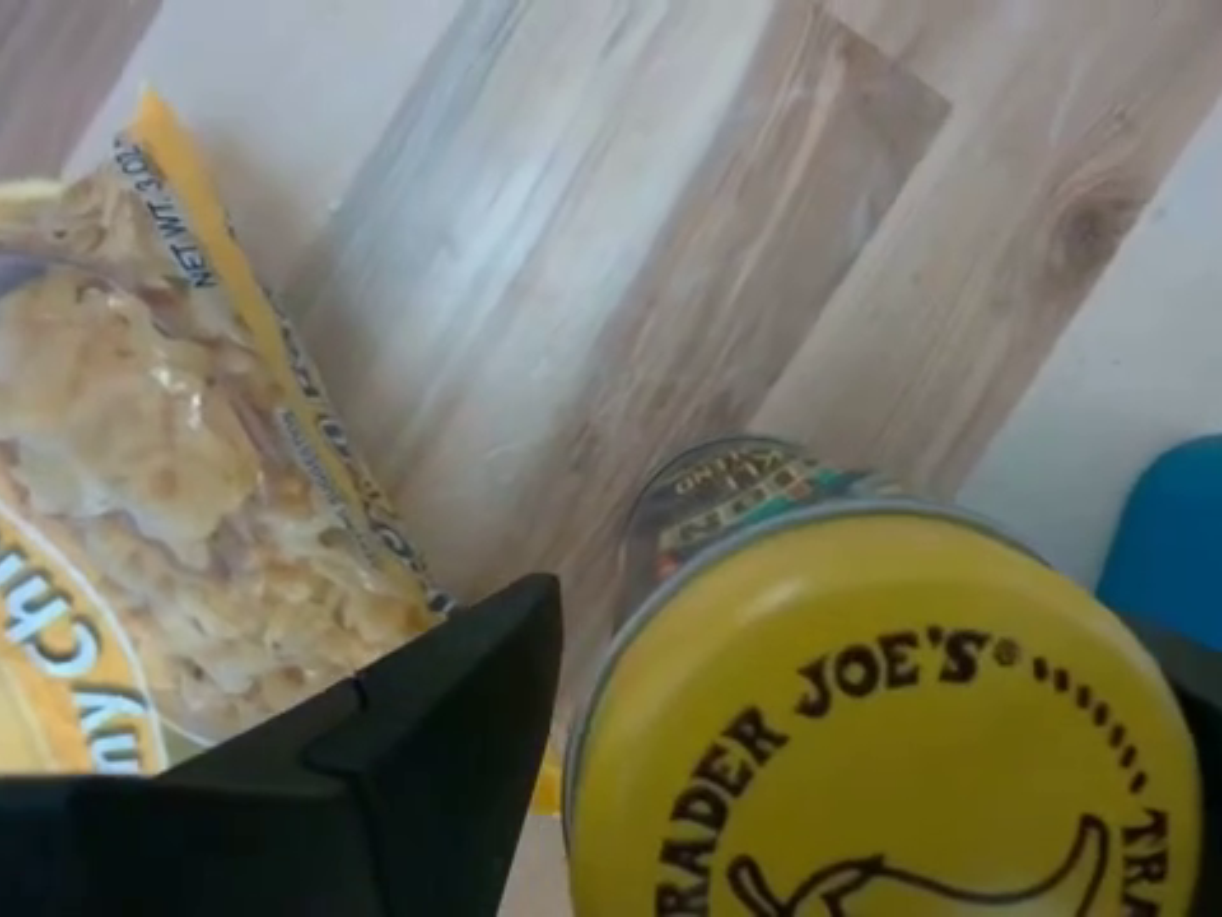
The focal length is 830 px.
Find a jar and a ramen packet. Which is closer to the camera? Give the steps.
Jar: pixel (879, 714), depth: about 6.0 cm
Ramen packet: pixel (128, 485), depth: about 11.5 cm
Compare the depths: 6.0 < 11.5
Answer: jar
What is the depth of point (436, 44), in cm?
15.3
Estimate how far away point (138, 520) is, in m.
0.116
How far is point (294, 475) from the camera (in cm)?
12.0
